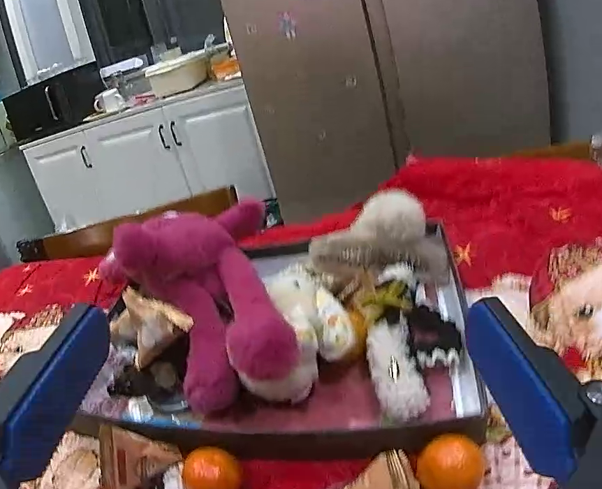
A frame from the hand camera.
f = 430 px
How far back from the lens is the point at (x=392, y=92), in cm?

It's roughly 114cm from the lens.

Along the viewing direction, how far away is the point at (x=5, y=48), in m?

Depth: 1.81m.

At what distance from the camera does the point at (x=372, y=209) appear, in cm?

Estimated at 35cm.

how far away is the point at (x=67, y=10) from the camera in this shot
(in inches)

Roughly 70in.

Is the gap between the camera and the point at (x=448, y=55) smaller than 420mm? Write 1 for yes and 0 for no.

0

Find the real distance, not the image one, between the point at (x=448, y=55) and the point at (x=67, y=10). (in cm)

Around 193cm, point to point.

